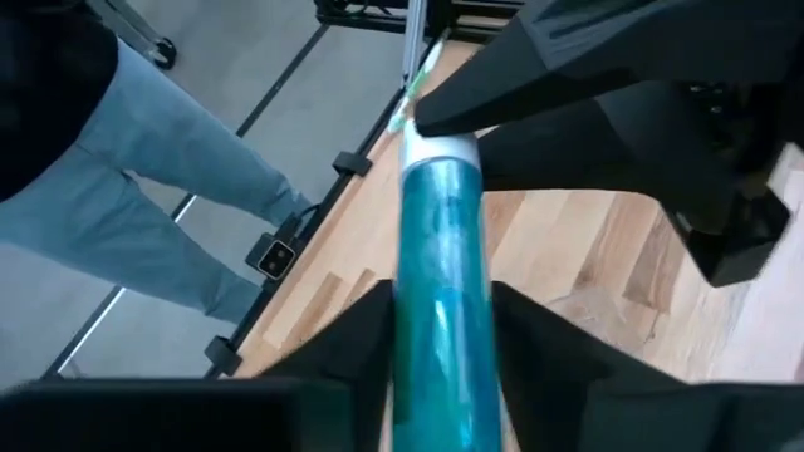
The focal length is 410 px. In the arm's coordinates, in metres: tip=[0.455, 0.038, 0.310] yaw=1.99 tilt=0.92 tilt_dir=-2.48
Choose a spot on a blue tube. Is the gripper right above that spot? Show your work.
Blue tube: at (445, 364)
Going straight down, the gripper lands at: (441, 296)
Offset right in the image ≈ 0.006 m
Offset up in the image ≈ -0.023 m
Image right, in the arm's axes = (cos(yaw), sin(yaw)) = (cos(1.99), sin(1.99)) = (-0.407, 0.913)
Image up, in the arm's axes = (-sin(yaw), cos(yaw)) = (-0.913, -0.407)
Move = offset right · image right + offset up · image up = 0.006 · (-0.407, 0.913) + (-0.023) · (-0.913, -0.407) = (0.019, 0.015) m
Goal = tip + move = (0.455, 0.038) + (0.019, 0.015) = (0.474, 0.053) m
Distance to move = √(0.019² + 0.015²) = 0.024 m
Lined up (within 0.02 m)? 0.024 ≥ 0.02, so no
